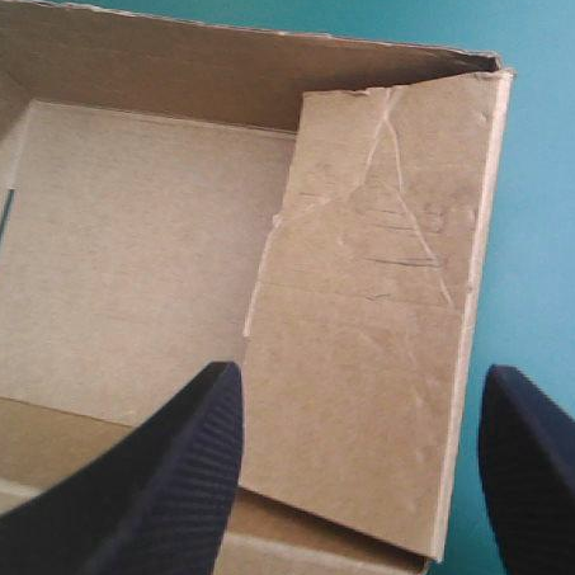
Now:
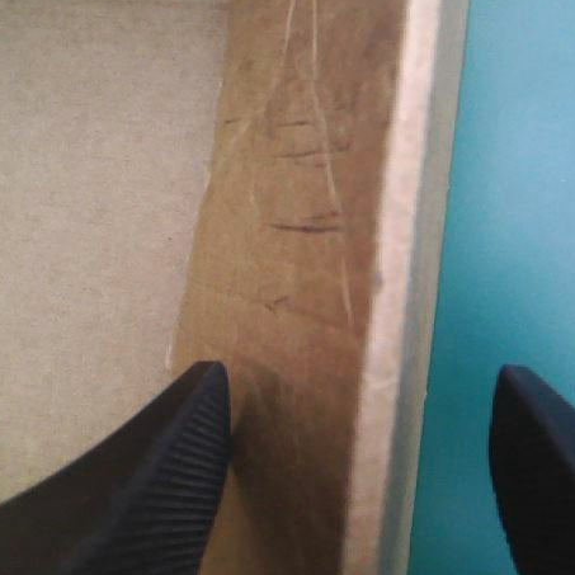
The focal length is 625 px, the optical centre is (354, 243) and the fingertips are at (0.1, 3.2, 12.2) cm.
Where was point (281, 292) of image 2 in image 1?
[382, 292]
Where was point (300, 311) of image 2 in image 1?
[403, 300]
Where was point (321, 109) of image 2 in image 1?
[410, 209]
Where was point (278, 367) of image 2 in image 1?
[388, 325]
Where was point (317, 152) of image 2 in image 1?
[409, 229]
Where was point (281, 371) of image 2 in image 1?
[391, 327]
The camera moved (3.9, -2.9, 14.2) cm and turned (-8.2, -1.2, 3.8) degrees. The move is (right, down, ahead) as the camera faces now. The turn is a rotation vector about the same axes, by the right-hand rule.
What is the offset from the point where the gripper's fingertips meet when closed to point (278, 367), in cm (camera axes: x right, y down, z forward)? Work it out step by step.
In image 1: (388, 325)
Lens distortion: small
Without the rotation = (388, 325) rotated by (8.2, 1.2, -3.8) degrees = (403, 232)
Shift in y = 232 - 367 = -135 px
Pixels from centre = 232 - 243 = -11 px
Depth = (focal length * move down - pixels from centre * move ahead) / shift = (625 * (-2.9) - (-11) * 14.2) / (-135) = (-1812.5 - (-156.2)) / (-135) = -1656.3 / (-135) = 12.3 cm
Right of the camera = (x - centre x) * depth / focal length = (278 - 354) * 12.3 / 625 = -1.5 cm
Down from the camera = (y - centre y) * depth / focal length = (367 - 243) * 12.3 / 625 = 2.4 cm
Offset = (right, down, depth) - fingertips = (-1.5, 2.4, 12.3) - (0.1, 3.2, 12.2) = (-1.6, -0.8, 0.1) cm
Is that point where the fingertips would close? yes
